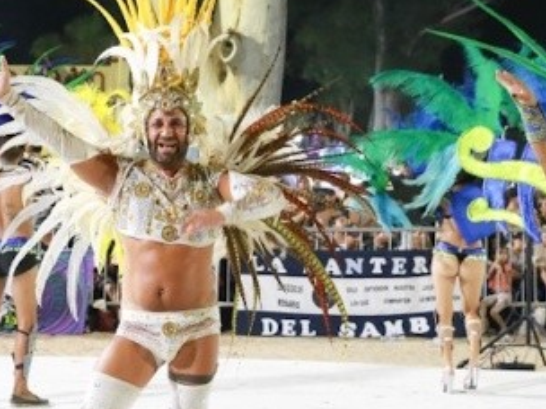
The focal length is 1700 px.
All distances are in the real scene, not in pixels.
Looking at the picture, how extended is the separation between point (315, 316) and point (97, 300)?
1.94 metres

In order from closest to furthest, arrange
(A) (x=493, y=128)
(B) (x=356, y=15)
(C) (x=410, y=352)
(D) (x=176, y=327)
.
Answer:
1. (D) (x=176, y=327)
2. (A) (x=493, y=128)
3. (C) (x=410, y=352)
4. (B) (x=356, y=15)

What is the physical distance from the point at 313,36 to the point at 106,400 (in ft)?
74.2

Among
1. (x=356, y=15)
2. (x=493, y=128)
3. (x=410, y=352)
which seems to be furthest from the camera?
(x=356, y=15)

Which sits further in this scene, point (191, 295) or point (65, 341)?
point (65, 341)

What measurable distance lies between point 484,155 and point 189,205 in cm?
399

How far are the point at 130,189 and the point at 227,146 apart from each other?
0.47m

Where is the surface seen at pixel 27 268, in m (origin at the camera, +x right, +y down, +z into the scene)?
(-1.54, 0.40, 10.60)

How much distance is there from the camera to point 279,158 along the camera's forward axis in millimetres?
6965

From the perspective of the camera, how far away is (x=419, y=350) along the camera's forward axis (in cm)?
1408

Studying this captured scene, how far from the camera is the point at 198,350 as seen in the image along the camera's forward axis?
6474 mm

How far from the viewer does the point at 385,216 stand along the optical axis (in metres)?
13.5

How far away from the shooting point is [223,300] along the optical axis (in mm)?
15390

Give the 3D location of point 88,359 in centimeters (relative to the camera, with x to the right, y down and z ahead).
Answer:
(-141, 119, 1294)

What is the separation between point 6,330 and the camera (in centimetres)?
1450

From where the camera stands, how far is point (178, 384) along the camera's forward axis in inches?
256

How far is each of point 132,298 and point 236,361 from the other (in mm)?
6472

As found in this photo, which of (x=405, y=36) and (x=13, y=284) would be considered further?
(x=405, y=36)

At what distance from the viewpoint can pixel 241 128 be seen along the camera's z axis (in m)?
6.89

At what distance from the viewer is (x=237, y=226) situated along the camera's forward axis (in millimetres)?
6963

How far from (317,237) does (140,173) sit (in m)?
7.43

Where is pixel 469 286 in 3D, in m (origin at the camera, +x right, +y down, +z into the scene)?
(1.32, 0.55, 11.51)
